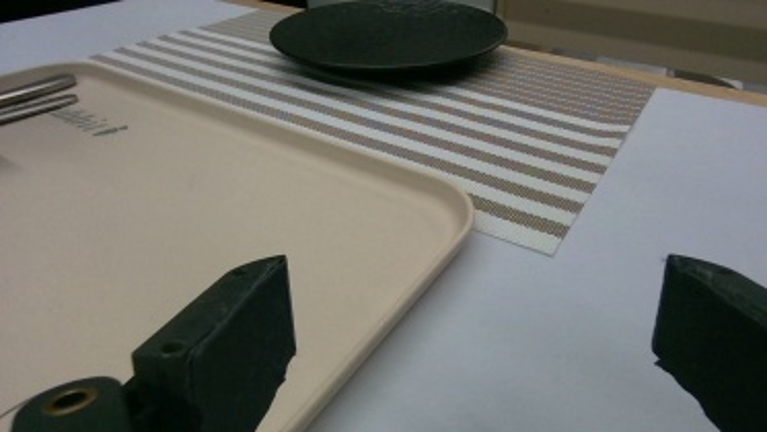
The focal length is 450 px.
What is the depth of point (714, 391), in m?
0.081
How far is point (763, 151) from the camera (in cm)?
28.1
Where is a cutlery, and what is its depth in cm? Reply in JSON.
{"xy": [35, 91], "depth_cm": 32.6}
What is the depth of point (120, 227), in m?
0.214
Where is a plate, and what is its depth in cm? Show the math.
Location: (387, 36)
Edges: (270, 37), (506, 37)
Size in the image = 506 - 270 = 236 px
True size ≈ 20.0 cm
Distance = focal length × true size / size in the image = 450 × 20.0 / 236 = 38.1 cm
